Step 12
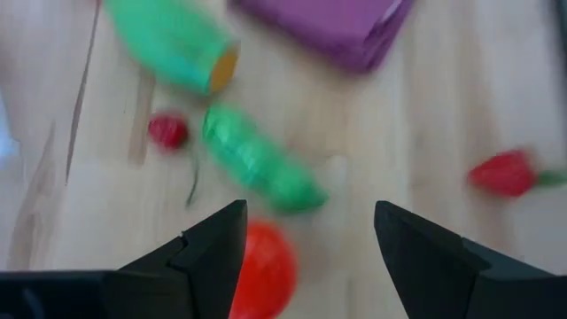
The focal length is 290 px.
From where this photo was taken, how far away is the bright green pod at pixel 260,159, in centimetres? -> About 16.5 cm.
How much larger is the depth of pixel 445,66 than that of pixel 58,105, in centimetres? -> Estimated 4.8 cm.
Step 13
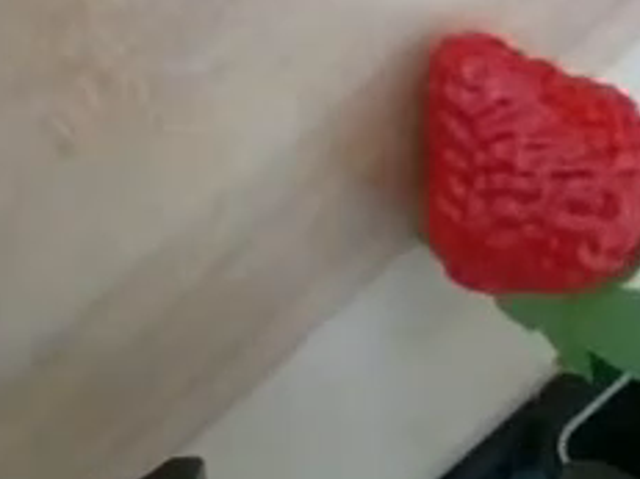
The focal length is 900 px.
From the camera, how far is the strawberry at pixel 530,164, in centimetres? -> Roughly 11.4 cm from the viewpoint.
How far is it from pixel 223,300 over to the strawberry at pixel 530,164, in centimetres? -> approx 4.4 cm
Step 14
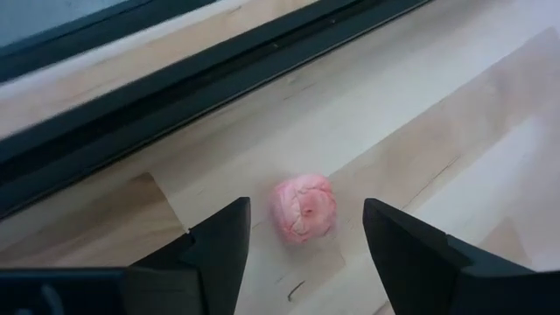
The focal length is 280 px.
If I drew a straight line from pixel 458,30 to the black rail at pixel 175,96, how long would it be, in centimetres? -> Best guess: 18.1 cm.
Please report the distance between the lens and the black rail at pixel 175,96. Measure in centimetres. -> The black rail at pixel 175,96 sits about 12.6 cm away.
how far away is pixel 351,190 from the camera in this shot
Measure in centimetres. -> 15.3 cm.
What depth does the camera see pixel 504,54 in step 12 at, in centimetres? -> Maybe 23.8 cm.
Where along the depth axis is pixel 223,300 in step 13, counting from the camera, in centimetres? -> 12.4 cm.
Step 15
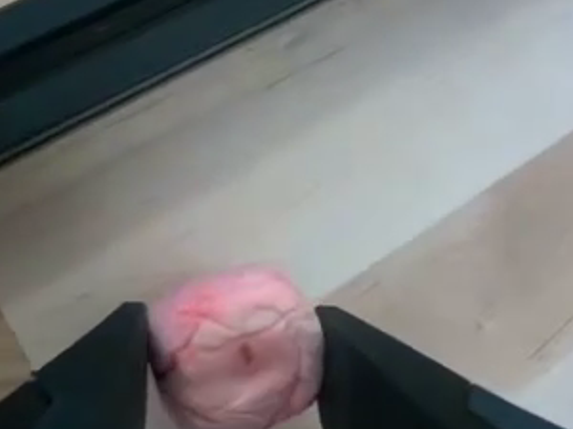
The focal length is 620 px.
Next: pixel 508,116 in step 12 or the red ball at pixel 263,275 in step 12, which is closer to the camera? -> The red ball at pixel 263,275 in step 12 is nearer the lens.
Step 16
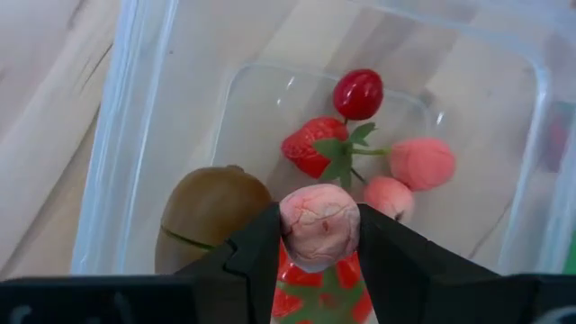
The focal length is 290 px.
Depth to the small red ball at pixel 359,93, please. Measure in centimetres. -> Roughly 14.8 cm.
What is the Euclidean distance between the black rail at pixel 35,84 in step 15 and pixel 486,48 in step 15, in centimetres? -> Around 10.7 cm.
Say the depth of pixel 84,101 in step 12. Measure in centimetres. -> Depth: 18.3 cm.
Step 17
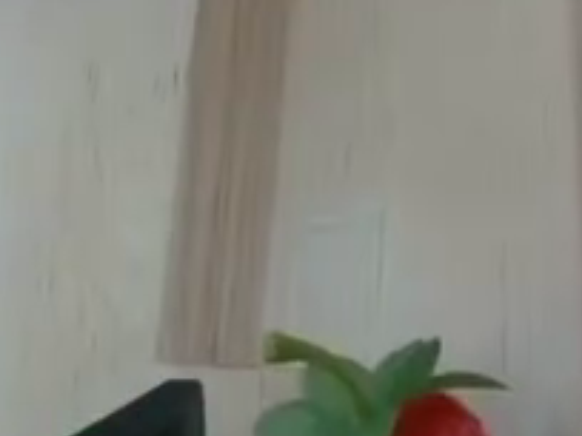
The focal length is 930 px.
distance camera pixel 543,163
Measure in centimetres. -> Pixel 543,163 sits about 17.4 cm away.
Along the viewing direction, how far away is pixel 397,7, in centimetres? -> Roughly 18.9 cm.
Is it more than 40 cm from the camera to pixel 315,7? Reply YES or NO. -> NO
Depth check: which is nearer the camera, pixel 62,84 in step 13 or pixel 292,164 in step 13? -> Looks like pixel 62,84 in step 13.
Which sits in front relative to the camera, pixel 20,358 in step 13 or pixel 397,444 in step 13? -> Pixel 20,358 in step 13.
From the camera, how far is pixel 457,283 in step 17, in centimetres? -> Its depth is about 16.8 cm.
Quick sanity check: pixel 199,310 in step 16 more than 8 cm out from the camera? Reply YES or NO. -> NO
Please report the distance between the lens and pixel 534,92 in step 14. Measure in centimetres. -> Close to 20.3 cm.
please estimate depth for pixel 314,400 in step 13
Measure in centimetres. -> Its depth is about 14.8 cm.
